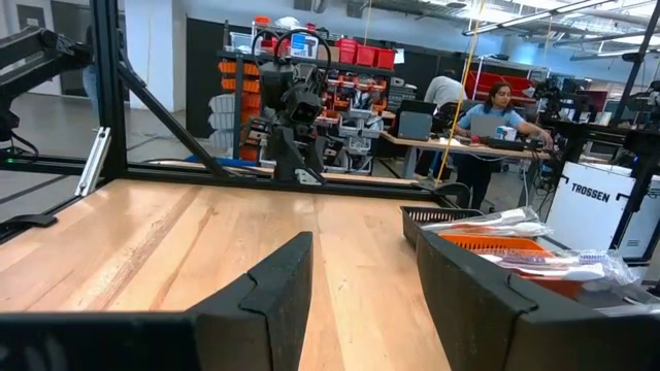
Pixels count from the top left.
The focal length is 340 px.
lens-to-spot at (607, 24) distance: 4.57 metres
the spot at (416, 48) range from camera: 4.64 metres
distance camera to the spot at (620, 210): 1.95 metres
lens-to-spot at (403, 147) distance: 3.11 metres
